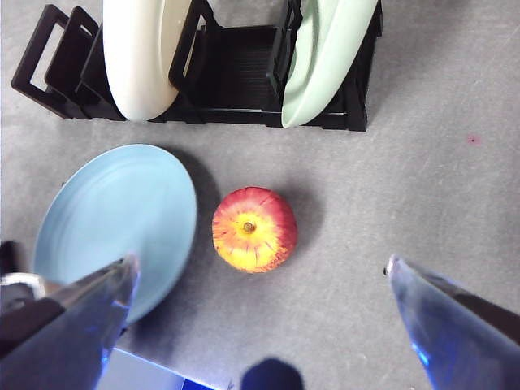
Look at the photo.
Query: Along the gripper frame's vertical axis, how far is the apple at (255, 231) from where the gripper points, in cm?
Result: 5.9 cm down
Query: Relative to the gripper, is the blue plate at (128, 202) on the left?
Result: yes
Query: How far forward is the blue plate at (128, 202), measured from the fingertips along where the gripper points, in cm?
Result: around 26.8 cm
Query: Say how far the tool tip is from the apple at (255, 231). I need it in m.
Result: around 0.154 m
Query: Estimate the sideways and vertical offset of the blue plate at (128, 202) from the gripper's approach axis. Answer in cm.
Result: 15.5 cm left / 8.7 cm down
